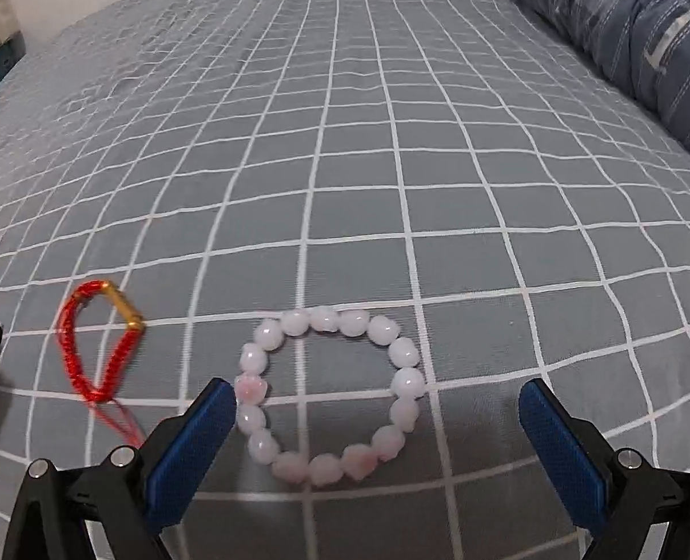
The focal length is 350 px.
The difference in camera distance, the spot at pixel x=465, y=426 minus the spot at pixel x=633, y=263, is -2.8 centimeters.
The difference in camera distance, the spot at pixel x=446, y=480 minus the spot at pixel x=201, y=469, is 2.4 centimeters.
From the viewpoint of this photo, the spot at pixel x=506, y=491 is 10.1 centimeters away.
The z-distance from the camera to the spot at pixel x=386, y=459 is 10.9 centimeters.
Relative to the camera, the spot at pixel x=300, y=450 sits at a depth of 11.5 centimeters.
